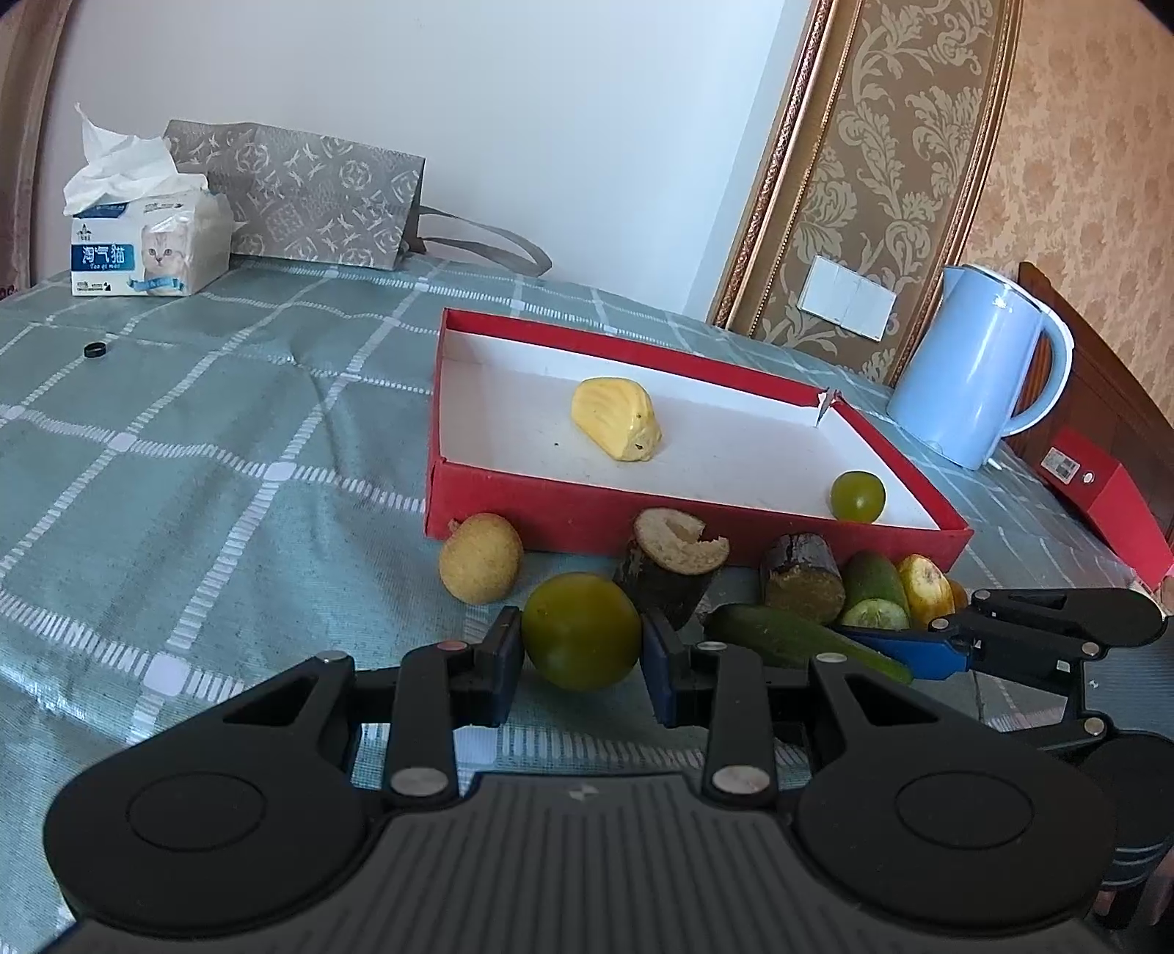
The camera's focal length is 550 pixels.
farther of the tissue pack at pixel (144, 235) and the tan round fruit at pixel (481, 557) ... tissue pack
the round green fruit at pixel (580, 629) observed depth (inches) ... 5.2
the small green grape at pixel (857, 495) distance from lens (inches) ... 11.6
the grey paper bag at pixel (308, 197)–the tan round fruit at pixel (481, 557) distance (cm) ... 45.2
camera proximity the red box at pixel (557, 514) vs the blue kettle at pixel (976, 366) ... red box
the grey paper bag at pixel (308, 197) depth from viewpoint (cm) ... 42.3
